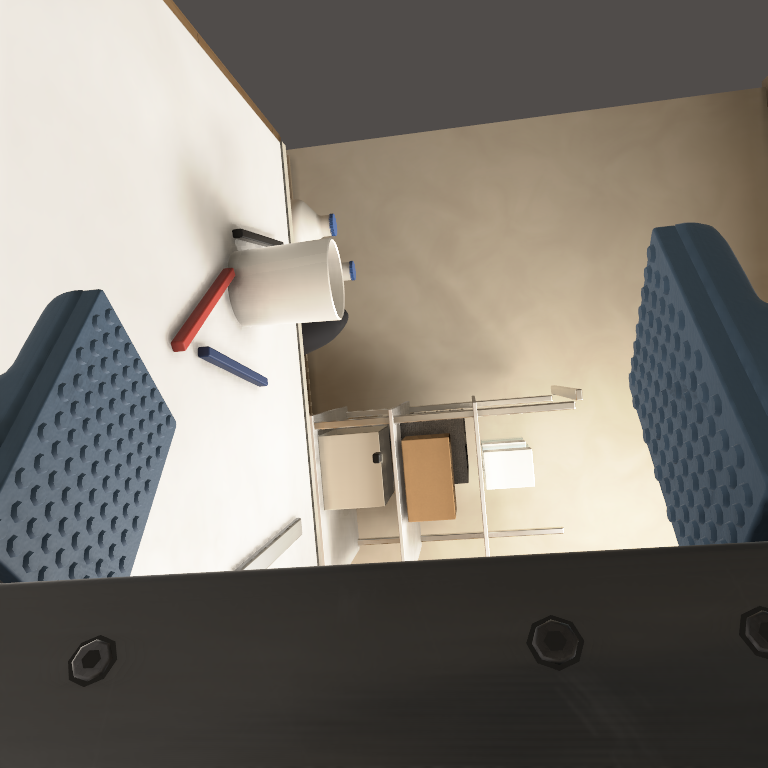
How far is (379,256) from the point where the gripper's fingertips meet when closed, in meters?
4.262

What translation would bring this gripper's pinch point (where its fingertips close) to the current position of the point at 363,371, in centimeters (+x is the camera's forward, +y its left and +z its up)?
(421.2, 12.9, 7.0)

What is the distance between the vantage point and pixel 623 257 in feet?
13.574

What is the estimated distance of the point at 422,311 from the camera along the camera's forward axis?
4291mm

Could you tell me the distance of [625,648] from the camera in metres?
0.059

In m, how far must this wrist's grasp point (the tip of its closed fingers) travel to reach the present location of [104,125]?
0.455

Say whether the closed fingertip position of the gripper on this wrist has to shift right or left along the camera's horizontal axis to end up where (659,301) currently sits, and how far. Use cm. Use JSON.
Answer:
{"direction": "right", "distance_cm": 4.4}

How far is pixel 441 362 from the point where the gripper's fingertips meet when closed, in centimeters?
416.8

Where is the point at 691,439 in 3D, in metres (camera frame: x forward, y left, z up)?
(0.099, -0.044, -0.008)

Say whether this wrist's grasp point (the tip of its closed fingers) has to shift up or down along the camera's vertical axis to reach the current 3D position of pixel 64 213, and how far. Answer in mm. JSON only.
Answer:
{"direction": "up", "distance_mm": 100}

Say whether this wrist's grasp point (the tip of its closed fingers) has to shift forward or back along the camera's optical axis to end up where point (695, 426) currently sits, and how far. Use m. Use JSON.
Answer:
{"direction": "back", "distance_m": 0.033}

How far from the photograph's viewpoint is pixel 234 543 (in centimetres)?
68.5

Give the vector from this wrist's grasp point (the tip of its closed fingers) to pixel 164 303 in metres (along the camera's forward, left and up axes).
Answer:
(0.441, 0.182, 0.058)

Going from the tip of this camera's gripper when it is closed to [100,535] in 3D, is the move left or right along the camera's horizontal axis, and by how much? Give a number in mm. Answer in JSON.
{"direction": "left", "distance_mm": 47}

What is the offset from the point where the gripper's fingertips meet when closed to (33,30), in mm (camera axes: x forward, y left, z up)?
(290, 214, 208)

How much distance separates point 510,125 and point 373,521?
2.599m

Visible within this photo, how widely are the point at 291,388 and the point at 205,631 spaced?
89.7 cm

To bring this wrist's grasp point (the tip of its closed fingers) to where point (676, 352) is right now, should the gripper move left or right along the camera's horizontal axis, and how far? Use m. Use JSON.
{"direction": "right", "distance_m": 0.045}

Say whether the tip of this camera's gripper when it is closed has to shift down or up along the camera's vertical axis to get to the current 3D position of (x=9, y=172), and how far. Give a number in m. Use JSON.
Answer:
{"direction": "up", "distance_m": 0.110}

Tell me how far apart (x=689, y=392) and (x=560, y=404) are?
3.028m
